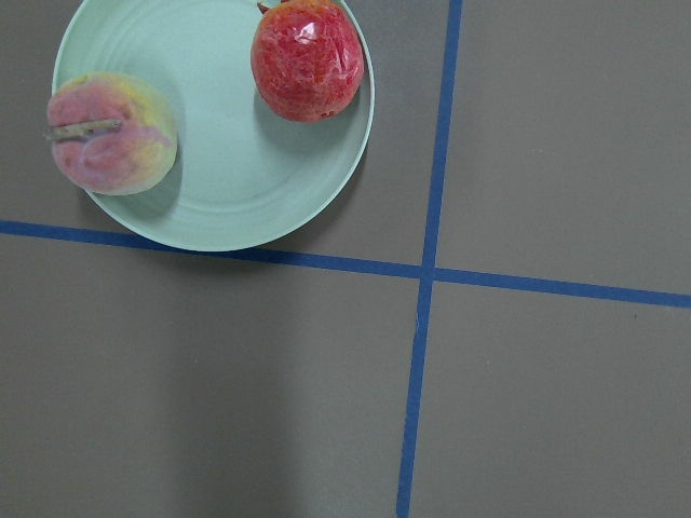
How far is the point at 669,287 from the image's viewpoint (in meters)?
0.389

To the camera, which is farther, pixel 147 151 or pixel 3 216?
pixel 3 216

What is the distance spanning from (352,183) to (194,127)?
0.414 ft

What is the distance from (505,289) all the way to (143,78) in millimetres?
320

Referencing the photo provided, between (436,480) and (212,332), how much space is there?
0.675ft

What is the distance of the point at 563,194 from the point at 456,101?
110 millimetres

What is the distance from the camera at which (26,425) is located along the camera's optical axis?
1.229ft

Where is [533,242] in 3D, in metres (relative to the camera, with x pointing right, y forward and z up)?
(0.146, 0.387, 0.012)

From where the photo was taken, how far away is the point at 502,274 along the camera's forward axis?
0.386 meters

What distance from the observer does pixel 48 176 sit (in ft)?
1.243

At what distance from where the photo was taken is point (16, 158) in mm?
378

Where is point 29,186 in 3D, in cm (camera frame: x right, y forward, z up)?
(-24.1, 37.8, 5.4)

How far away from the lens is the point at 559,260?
387 mm

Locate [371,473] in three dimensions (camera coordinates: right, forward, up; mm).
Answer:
(20, 380, -165)

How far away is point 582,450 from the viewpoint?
1.263 feet

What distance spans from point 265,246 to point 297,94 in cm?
11.8

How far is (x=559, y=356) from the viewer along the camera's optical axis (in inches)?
15.19

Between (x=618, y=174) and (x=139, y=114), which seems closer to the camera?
(x=139, y=114)

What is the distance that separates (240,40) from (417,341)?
0.877ft

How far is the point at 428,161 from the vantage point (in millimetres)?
386

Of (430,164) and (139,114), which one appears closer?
(139,114)
